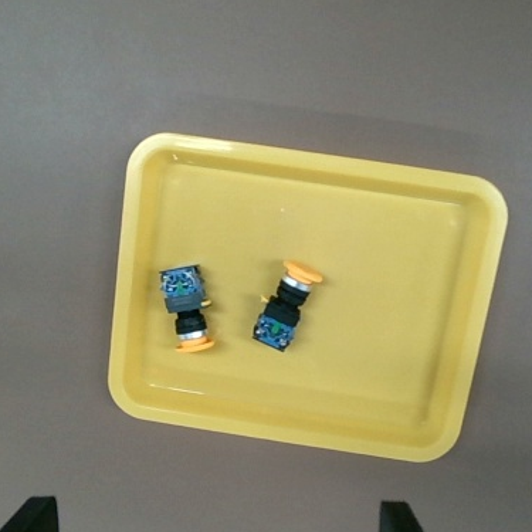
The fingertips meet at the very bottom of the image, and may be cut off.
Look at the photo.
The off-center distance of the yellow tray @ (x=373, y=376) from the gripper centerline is 5 inches right.
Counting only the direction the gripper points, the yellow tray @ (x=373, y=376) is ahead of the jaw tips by 14 inches.
